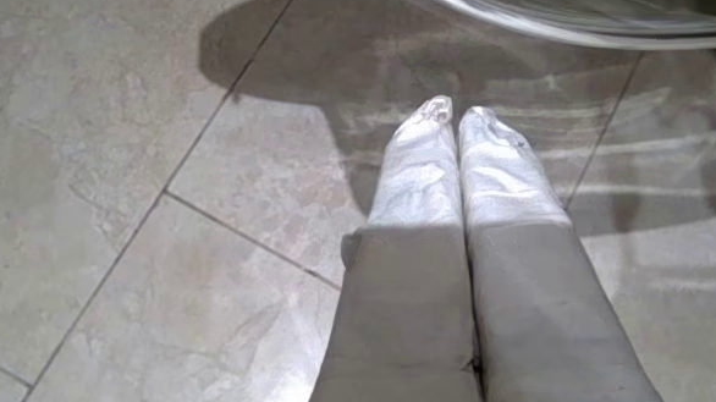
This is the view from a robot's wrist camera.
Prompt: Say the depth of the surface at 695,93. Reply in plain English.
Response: The depth is 0.784 metres.

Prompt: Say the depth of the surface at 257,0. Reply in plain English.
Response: The depth is 0.821 metres.

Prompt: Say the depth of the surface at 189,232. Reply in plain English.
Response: The depth is 0.748 metres.

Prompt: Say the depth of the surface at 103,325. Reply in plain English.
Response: The depth is 0.722 metres.

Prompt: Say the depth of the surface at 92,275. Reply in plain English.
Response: The depth is 0.737 metres.

